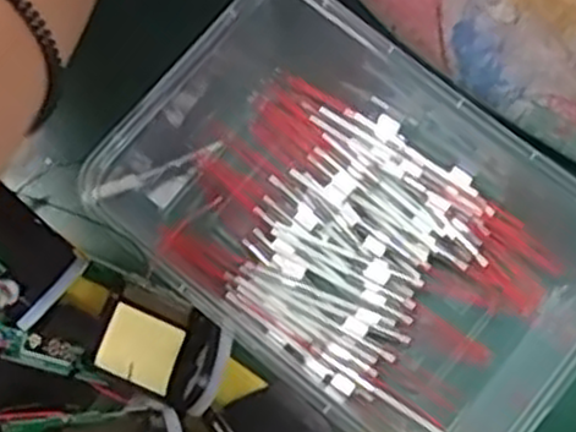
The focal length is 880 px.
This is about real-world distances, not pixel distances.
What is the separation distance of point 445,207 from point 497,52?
0.193 ft

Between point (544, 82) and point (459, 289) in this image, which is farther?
point (459, 289)

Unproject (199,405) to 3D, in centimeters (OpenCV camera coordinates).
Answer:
(-2.8, 6.0, 27.5)

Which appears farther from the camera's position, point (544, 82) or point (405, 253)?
point (405, 253)

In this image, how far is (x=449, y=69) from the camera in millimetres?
330

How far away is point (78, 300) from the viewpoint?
0.300 meters

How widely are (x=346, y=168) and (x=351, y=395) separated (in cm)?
8.5

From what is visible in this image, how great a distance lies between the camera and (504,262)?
33.1 centimetres

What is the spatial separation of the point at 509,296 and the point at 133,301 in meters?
0.139

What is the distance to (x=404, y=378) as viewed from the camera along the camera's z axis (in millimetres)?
331

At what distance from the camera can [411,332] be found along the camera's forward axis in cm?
33.0

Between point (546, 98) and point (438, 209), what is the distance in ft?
0.179

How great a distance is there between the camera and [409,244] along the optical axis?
33.3 centimetres

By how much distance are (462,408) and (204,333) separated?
10.3cm

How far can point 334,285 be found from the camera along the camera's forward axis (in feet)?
1.081

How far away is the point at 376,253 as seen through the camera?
33.3cm

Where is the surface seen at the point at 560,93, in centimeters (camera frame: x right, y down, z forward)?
(9.3, -4.1, 30.4)

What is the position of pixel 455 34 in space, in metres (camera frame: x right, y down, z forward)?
(0.058, -0.063, 0.311)

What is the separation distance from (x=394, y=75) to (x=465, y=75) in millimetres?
28

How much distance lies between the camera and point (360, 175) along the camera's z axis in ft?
1.103
